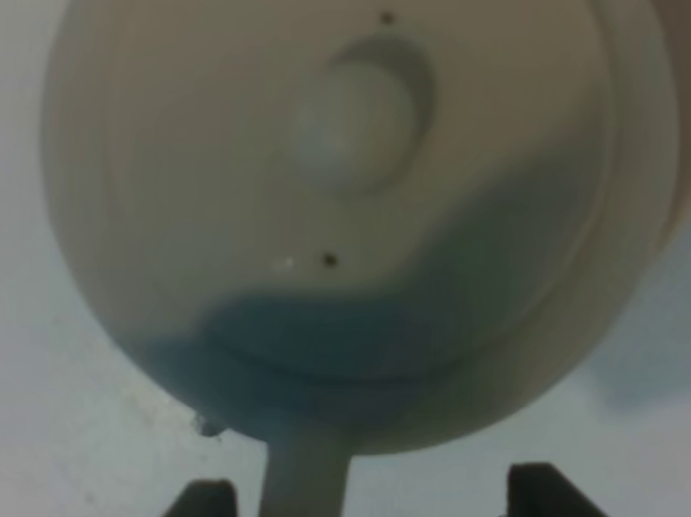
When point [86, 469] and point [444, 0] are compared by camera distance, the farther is point [86, 469].
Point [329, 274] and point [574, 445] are 9 centimetres apart.
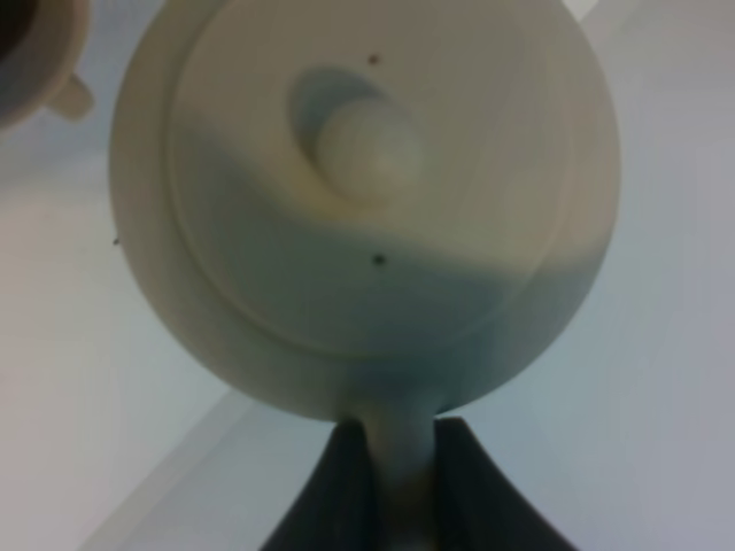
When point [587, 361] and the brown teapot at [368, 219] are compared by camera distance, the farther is point [587, 361].
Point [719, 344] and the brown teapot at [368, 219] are 40 centimetres apart.
